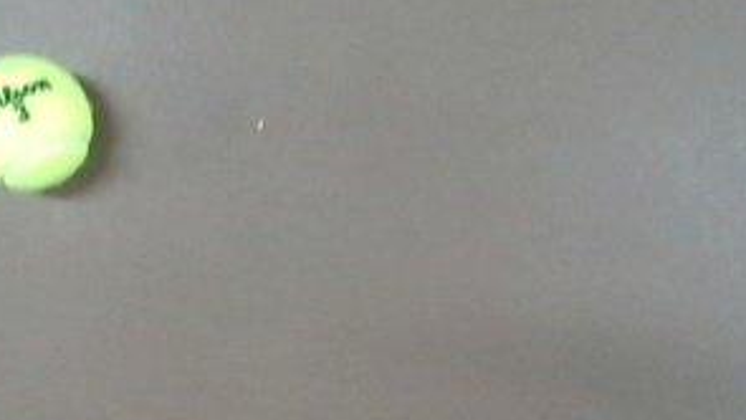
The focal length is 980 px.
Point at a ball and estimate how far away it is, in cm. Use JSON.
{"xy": [21, 107], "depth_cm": 48.2}
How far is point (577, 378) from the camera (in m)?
0.564
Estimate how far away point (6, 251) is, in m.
0.552
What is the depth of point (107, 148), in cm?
54.5
